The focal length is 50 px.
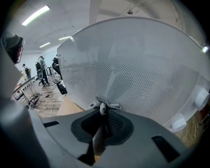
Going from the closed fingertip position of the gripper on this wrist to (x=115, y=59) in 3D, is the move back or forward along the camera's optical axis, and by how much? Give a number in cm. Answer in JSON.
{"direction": "back", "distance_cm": 2.0}

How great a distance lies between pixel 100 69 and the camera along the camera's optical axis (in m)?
0.102

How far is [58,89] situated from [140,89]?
1198mm

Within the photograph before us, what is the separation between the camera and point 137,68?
0.076m

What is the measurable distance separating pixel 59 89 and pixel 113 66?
1.159m

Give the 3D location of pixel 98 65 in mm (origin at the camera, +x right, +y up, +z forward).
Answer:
(-14, 40, 102)

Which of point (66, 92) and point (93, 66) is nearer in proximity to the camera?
point (93, 66)

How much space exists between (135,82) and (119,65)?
42 mm

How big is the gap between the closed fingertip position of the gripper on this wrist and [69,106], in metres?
0.211

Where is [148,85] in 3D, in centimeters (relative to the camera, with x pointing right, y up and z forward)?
(7.9, -0.4, 7.3)

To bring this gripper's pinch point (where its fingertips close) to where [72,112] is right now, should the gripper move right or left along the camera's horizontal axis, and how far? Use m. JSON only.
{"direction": "left", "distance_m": 0.138}

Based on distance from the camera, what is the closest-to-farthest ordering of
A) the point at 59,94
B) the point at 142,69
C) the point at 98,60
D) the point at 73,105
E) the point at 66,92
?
the point at 142,69
the point at 98,60
the point at 73,105
the point at 66,92
the point at 59,94

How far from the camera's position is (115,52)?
0.272 ft

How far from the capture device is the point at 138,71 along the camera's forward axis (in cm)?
7.6

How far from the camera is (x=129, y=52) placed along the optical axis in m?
0.073

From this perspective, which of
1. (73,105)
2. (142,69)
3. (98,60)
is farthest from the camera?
(73,105)

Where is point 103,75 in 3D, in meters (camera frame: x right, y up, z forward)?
(-0.003, 0.016, 0.104)

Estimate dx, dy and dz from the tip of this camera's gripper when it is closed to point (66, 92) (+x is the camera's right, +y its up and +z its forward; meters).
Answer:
(-0.740, -0.115, 0.711)

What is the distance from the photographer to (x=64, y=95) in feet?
4.331

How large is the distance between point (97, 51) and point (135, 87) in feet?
0.348

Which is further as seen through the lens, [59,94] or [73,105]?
[59,94]

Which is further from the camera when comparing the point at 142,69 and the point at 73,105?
the point at 73,105

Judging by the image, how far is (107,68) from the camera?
98mm

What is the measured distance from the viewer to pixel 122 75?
9.1cm

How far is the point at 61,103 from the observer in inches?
41.27

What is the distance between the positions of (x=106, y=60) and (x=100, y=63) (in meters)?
0.014

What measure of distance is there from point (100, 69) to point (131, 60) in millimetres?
62
